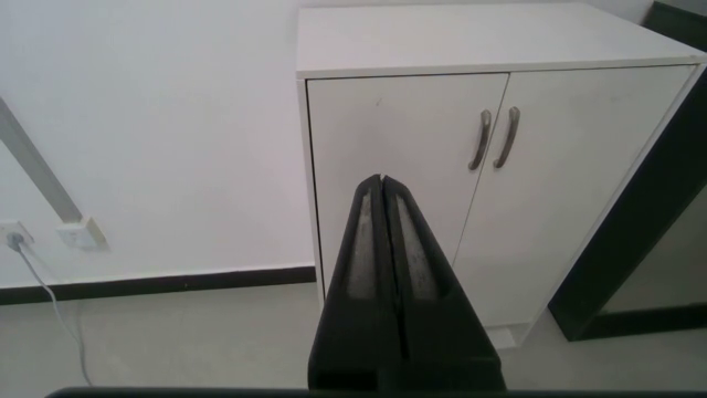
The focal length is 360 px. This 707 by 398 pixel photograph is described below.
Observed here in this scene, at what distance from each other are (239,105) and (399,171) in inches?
14.72

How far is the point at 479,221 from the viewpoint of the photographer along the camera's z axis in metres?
0.589

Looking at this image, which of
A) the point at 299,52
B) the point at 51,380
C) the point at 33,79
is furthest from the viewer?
the point at 51,380

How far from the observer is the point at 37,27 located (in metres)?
0.580

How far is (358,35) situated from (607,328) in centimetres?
99.0

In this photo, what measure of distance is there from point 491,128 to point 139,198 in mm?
751

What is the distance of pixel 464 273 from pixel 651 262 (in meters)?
0.408

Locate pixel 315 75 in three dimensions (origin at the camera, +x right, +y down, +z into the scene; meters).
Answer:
(-0.038, -0.135, 0.385)

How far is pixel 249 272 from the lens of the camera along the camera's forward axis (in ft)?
3.322

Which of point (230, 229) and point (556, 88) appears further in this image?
point (230, 229)

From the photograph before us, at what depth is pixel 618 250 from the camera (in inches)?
29.53

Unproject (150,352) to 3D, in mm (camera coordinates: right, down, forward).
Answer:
(-515, 383, 928)

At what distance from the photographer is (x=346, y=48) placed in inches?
17.10

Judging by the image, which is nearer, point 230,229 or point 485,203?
point 485,203

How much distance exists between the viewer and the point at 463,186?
530 millimetres

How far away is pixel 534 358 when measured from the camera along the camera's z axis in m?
0.933

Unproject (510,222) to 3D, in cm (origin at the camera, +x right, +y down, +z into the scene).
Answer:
(26.4, 3.2, 59.9)

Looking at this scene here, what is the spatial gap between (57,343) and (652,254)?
1.411 meters

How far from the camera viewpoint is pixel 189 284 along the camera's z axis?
101.6cm

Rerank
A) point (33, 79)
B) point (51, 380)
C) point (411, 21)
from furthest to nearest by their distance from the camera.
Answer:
1. point (51, 380)
2. point (33, 79)
3. point (411, 21)

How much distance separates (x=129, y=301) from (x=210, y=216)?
1.323 feet

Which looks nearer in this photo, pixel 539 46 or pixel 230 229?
pixel 539 46

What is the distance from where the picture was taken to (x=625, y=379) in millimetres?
904
